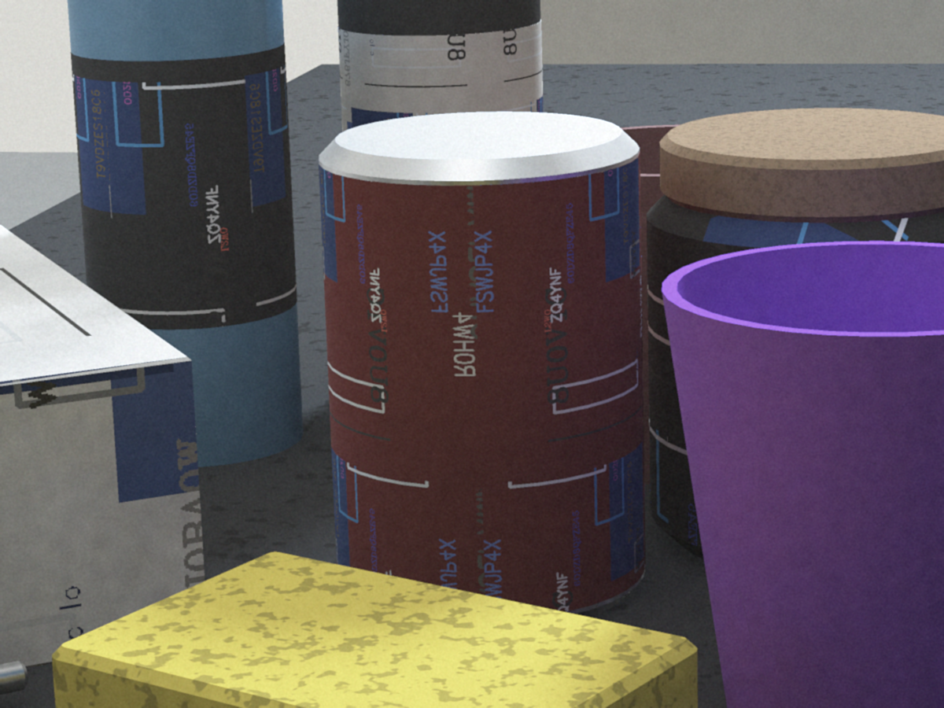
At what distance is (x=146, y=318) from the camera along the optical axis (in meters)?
0.710

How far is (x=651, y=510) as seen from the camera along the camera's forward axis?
0.643 metres

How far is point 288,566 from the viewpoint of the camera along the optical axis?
0.523 meters

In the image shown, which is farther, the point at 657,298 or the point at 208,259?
the point at 208,259

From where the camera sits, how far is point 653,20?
547.9cm

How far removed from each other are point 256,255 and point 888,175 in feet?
0.660

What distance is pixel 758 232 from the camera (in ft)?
1.944

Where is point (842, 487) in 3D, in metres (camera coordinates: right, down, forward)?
(0.070, 0.025, 0.483)

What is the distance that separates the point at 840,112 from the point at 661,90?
0.737 meters

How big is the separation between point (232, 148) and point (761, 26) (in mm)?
4624

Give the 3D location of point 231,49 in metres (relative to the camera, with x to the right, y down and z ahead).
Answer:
(-0.066, -0.083, 0.695)

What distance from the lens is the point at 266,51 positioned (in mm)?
705

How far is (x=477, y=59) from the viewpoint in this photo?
729mm

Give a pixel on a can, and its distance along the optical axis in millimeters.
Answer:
(488, 354), 562 millimeters

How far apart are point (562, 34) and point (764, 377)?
528.1 cm

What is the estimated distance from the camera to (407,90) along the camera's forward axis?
730 millimetres

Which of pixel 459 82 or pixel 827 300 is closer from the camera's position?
pixel 827 300

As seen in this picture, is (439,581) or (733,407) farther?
(439,581)
